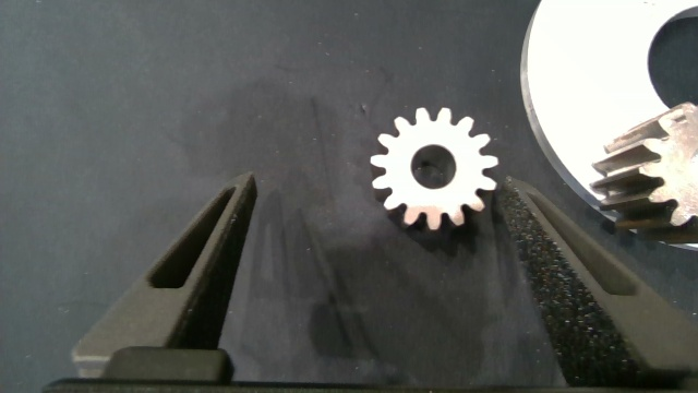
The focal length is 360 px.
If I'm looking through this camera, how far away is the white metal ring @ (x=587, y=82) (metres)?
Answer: 0.135 meters
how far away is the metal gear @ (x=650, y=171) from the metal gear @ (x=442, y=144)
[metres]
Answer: 0.060 meters
